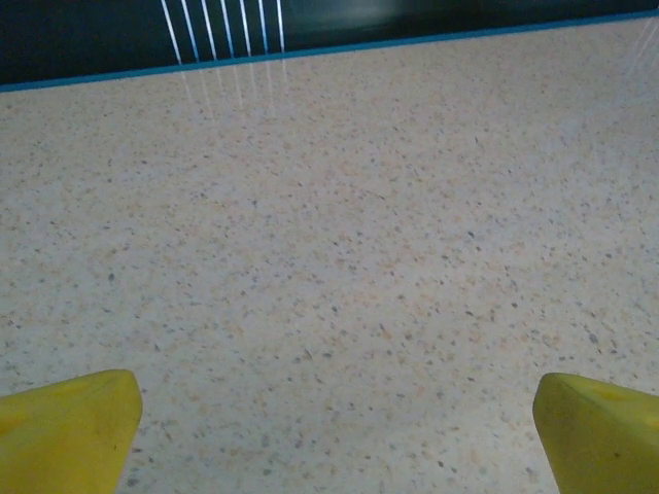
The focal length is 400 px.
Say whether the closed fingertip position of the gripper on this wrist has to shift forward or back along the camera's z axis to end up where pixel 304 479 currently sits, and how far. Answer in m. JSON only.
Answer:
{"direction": "forward", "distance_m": 0.065}

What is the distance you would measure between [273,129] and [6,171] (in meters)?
0.195

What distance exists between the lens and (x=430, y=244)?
0.784 feet

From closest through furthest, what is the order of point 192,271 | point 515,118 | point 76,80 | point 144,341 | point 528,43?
1. point 144,341
2. point 192,271
3. point 515,118
4. point 76,80
5. point 528,43

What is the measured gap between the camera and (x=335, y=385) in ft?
0.599

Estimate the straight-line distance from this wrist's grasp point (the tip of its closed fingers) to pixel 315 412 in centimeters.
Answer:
9.1

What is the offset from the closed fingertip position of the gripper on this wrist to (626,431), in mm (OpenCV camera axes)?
(48, -3, -27)

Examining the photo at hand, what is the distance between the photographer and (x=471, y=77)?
37.7cm

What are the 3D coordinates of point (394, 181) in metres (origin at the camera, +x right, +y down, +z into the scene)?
(0.045, -0.045, 0.277)

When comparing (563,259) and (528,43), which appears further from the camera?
(528,43)

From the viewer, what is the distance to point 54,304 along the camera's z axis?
21.1 centimetres

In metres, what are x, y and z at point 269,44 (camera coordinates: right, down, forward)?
(-0.065, -0.219, 0.433)

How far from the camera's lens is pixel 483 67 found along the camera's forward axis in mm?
392

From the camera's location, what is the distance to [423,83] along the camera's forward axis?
14.56 inches

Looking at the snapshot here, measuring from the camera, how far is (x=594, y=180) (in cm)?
27.8

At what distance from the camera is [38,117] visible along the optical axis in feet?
1.094

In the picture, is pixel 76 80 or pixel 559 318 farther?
pixel 76 80

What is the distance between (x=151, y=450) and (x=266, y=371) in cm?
5.6

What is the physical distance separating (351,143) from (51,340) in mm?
228

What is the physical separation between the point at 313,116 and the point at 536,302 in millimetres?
221

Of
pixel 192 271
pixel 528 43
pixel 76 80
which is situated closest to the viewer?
pixel 192 271

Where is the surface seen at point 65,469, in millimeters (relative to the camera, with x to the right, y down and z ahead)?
(-47, 40, 71)

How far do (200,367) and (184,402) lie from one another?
1.7 cm

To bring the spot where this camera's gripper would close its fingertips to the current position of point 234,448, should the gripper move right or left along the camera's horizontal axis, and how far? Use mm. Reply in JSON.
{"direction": "left", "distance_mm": 41}

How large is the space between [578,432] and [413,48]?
42.3 centimetres

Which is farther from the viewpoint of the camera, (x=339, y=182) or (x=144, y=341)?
(x=339, y=182)

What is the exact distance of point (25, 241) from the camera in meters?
0.241
